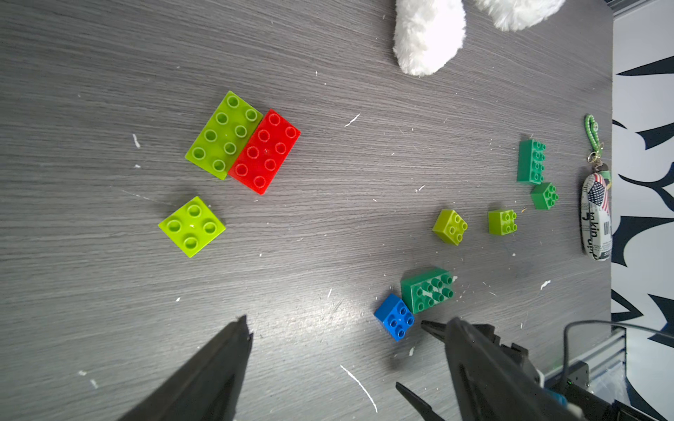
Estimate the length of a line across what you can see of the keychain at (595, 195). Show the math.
Actual size ≈ 27.7 cm
Edge pixels: (594, 120), (596, 260)
Size in the image = √((596 - 594)² + (260 - 120)²) = 140 px
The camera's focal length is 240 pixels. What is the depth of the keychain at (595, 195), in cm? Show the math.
Distance from the camera = focal length × actual size / size in the image = 240 × 27.7 / 140 = 47.5 cm
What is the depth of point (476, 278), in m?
0.341
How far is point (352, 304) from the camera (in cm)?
25.5
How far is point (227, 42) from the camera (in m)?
0.202
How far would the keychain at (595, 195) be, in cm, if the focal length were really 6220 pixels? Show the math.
Distance from the camera = focal length × actual size / size in the image = 6220 × 27.7 / 140 = 1230.7 cm
